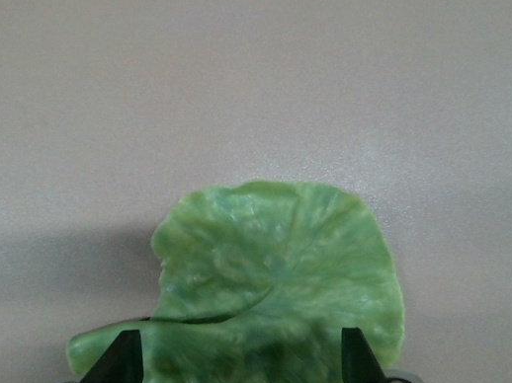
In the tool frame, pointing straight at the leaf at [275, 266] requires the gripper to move up.
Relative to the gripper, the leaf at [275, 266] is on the right.
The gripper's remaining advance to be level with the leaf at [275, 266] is 14 millimetres.
